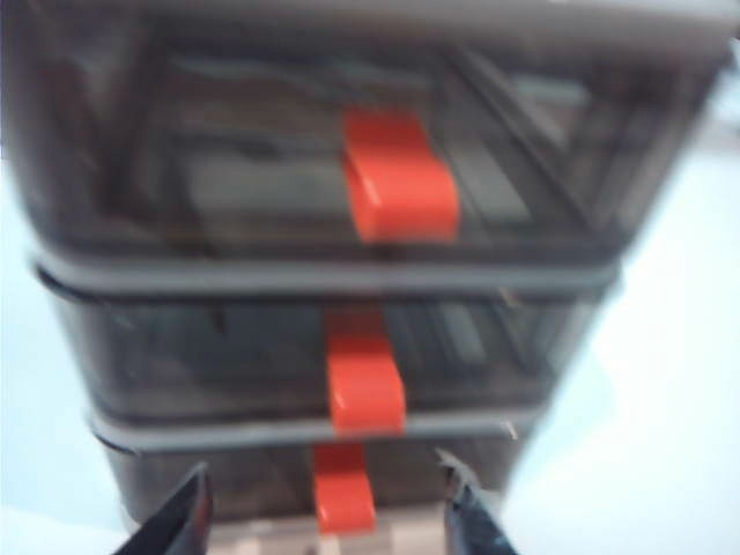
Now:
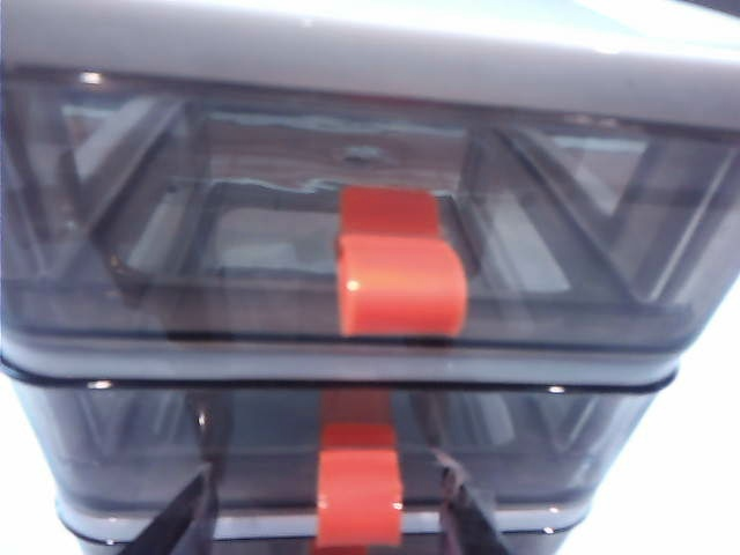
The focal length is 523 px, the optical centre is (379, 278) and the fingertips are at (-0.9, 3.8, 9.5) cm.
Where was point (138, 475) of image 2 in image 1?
[161, 389]
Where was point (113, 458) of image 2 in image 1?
[139, 374]
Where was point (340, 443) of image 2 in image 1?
[344, 350]
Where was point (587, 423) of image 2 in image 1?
[545, 335]
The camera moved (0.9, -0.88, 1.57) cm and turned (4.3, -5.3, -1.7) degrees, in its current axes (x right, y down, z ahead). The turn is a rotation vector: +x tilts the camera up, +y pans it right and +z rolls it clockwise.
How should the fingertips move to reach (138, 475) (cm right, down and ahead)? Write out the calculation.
Same point in image 1: (161, 389)
Lens distortion: small
Corrected for the turn = (161, 389) rotated by (-4.3, 5.3, 1.7) degrees = (209, 420)
Disparity in x = 209 − 138 = 71 px
Pixels from centre = 209 − 379 = -170 px
Depth = (focal length × move right − pixels from centre × move ahead) ÷ disparity = (523 × 0.9 − (-170) × 1.57) ÷ 71 = (470.7 − (-266.9)) ÷ 71 = 737.6 ÷ 71 = 10.4 cm
Right of the camera = (x − centre x) × depth ÷ focal length = (138 − 379) × 10.4 ÷ 523 = -4.8 cm
Down from the camera = (y − centre y) × depth ÷ focal length = (475 − 278) × 10.4 ÷ 523 = 3.9 cm
Offset = (right, down, depth) − fingertips = (-4.8, 3.9, 10.4) − (-0.9, 3.8, 9.5) = (-3.9, 0.1, 0.9) cm
Between the fingers? maybe
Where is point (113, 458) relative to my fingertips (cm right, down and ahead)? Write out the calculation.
Same point in image 1: (139, 374)
Lens distortion: small
Corrected for the turn = (139, 374) rotated by (-4.3, 5.3, 1.7) degrees = (189, 404)
Disparity in x = 189 − 113 = 76 px
Pixels from centre = 189 − 379 = -190 px
Depth = (focal length × move right − pixels from centre × move ahead) ÷ disparity = (523 × 0.9 − (-190) × 1.57) ÷ 76 = (470.7 − (-298.3)) ÷ 76 = 769 ÷ 76 = 10.1 cm
Right of the camera = (x − centre x) × depth ÷ focal length = (113 − 379) × 10.1 ÷ 523 = -5.1 cm
Down from the camera = (y − centre y) × depth ÷ focal length = (458 − 278) × 10.1 ÷ 523 = 3.5 cm
Offset = (right, down, depth) − fingertips = (-5.1, 3.5, 10.1) − (-0.9, 3.8, 9.5) = (-4.2, -0.3, 0.6) cm
Between the fingers? maybe
